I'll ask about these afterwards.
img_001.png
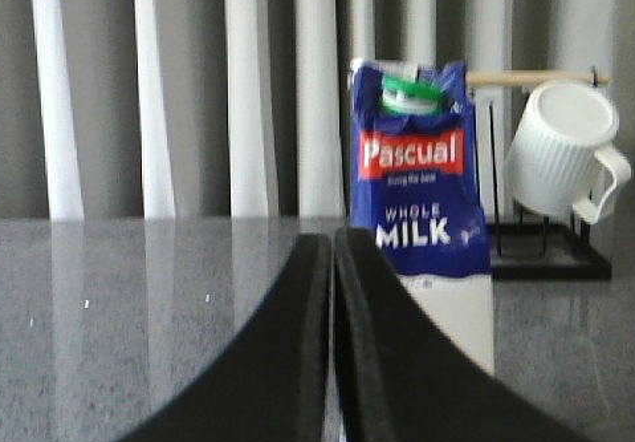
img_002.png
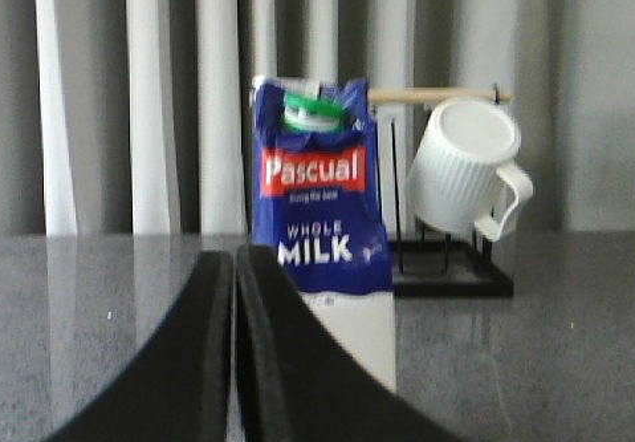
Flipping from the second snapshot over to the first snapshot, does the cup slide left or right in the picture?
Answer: right
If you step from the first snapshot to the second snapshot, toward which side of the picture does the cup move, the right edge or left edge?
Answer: left edge
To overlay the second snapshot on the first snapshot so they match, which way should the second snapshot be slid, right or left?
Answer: right
